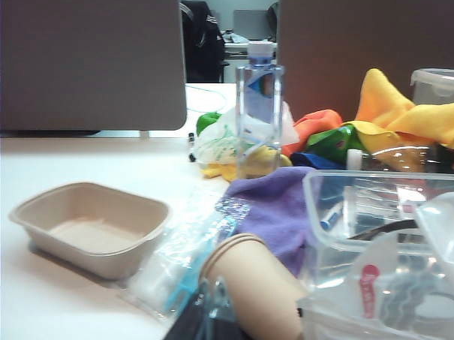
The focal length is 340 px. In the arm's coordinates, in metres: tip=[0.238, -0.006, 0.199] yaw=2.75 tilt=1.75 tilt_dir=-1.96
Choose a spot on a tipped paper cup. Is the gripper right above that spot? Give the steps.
Tipped paper cup: pixel (263, 279)
Spot straight below the gripper: below the picture
Error right in the picture ≈ 0.026 m
Error up in the picture ≈ 0.156 m
Picture right, in the arm's axes = (cos(yaw), sin(yaw)) = (cos(2.75), sin(2.75)) = (-0.924, 0.382)
Picture up, in the arm's axes = (-sin(yaw), cos(yaw)) = (-0.382, -0.924)
Move = error right · picture right + error up · picture up = 0.026 · (-0.924, 0.382) + 0.156 · (-0.382, -0.924) = (-0.084, -0.134) m
New position = tip + move = (0.238, -0.006) + (-0.084, -0.134) = (0.154, -0.140) m
Length of the move = √((-0.084)² + (-0.134)²) = 0.158 m
Lined up (within 0.02 m)? 0.158 ≥ 0.02, so no
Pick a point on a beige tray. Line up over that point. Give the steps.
Beige tray: pixel (89, 227)
Spot straight below the gripper: below the picture
Error right in the picture ≈ -0.192 m
Error up in the picture ≈ 0.316 m
Picture right, in the arm's axes = (cos(yaw), sin(yaw)) = (cos(2.75), sin(2.75)) = (-0.924, 0.382)
Picture up, in the arm's axes = (-sin(yaw), cos(yaw)) = (-0.382, -0.924)
Move = error right · picture right + error up · picture up = -0.192 · (-0.924, 0.382) + 0.316 · (-0.382, -0.924) = (0.057, -0.365) m
New position = tip + move = (0.238, -0.006) + (0.057, -0.365) = (0.295, -0.371) m
Length of the move = √(0.057² + (-0.365)²) = 0.369 m
Lined up before the move (within 0.02 m)? 0.369 ≥ 0.02, so no
